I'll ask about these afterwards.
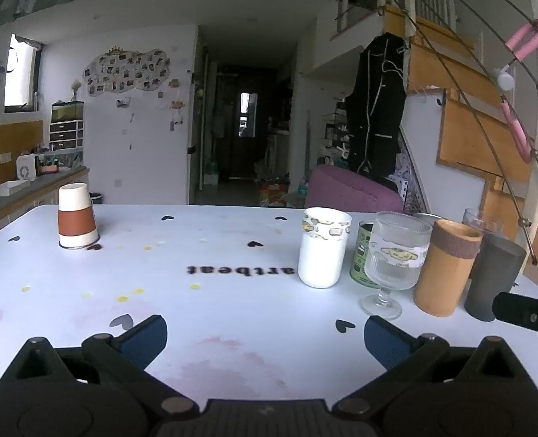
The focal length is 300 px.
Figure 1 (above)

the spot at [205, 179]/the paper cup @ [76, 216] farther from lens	spot at [205, 179]
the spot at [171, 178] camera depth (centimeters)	276.2
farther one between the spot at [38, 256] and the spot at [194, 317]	spot at [38, 256]
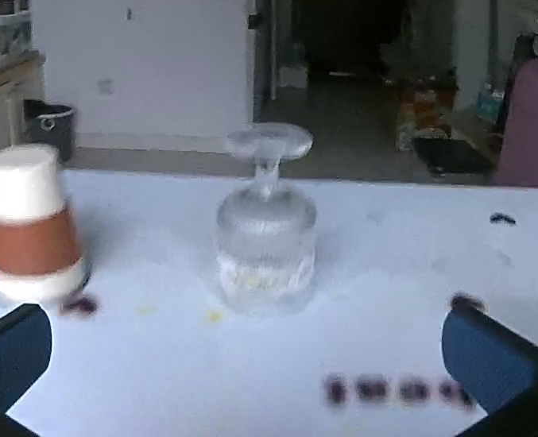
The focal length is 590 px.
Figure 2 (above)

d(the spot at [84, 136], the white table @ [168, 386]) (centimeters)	275.4
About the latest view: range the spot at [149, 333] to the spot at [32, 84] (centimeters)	261.0
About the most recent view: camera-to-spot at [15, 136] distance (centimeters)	258.8
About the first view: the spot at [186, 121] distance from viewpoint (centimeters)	262.7
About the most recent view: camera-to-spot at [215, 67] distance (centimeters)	272.3
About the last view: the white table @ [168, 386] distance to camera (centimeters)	33.7
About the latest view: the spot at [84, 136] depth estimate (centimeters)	289.7
